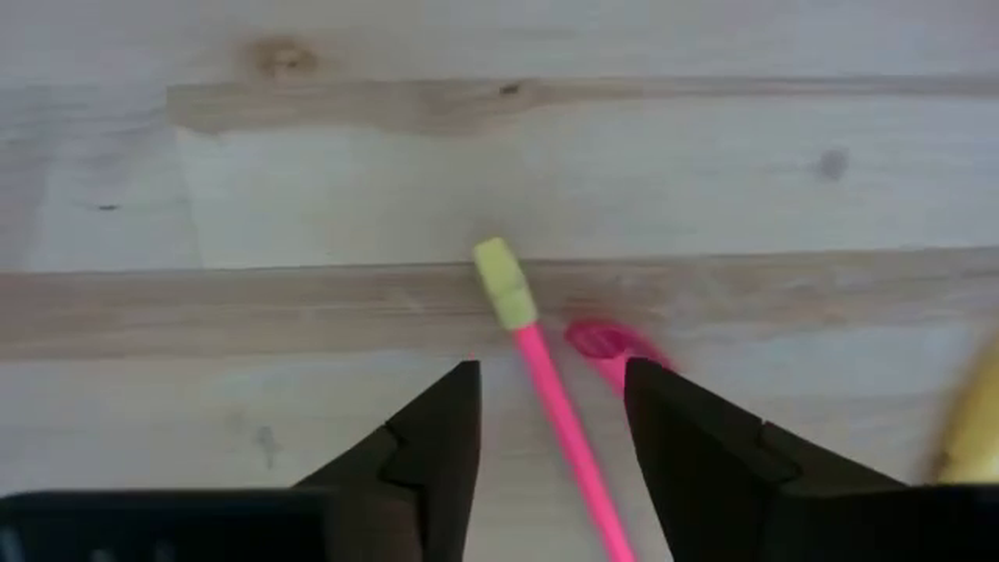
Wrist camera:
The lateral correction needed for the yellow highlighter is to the right.
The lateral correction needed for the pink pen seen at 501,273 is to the left.
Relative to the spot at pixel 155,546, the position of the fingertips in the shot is higher.
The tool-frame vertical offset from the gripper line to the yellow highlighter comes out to 4 centimetres down.
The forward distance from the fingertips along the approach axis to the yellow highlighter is 3 centimetres.
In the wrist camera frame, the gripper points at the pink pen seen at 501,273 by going up.
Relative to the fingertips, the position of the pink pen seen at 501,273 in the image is higher.
